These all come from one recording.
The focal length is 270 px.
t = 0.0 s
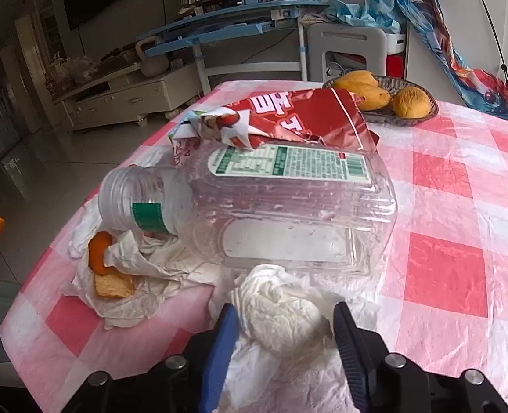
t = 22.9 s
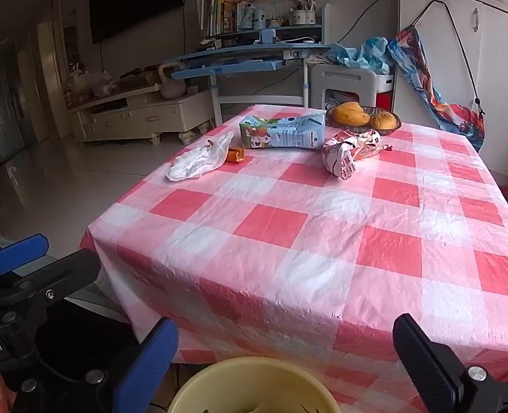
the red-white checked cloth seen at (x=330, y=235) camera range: 9 inches
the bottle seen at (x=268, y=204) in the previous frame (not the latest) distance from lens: 5 inches
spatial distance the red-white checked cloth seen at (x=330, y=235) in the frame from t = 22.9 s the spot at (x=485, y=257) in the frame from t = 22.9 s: 6 inches
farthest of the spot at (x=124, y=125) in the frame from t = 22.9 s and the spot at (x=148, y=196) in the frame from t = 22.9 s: the spot at (x=124, y=125) in the frame from t = 22.9 s
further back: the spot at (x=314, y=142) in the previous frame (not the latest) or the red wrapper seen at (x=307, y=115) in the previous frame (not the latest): the red wrapper seen at (x=307, y=115) in the previous frame (not the latest)
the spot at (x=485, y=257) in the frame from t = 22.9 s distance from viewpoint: 7 inches
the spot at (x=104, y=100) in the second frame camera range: 72 inches
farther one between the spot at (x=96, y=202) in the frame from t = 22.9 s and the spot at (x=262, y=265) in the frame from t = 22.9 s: the spot at (x=96, y=202) in the frame from t = 22.9 s
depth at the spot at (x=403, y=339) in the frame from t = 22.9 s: 3 inches
